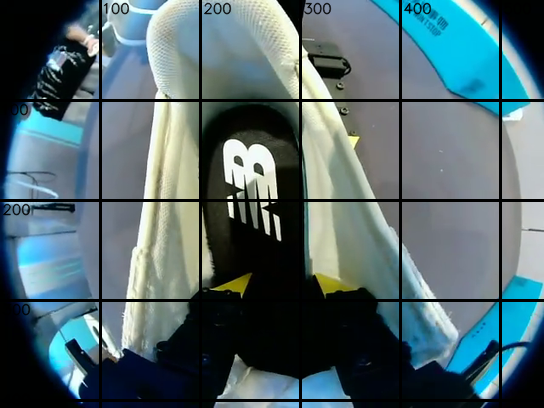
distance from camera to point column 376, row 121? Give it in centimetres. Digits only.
13.4
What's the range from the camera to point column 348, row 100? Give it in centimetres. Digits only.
13.5
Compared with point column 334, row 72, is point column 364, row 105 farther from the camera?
yes
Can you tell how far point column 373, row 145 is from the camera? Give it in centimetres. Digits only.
13.4
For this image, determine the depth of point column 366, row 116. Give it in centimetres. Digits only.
13.4
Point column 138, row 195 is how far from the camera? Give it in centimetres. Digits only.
14.1
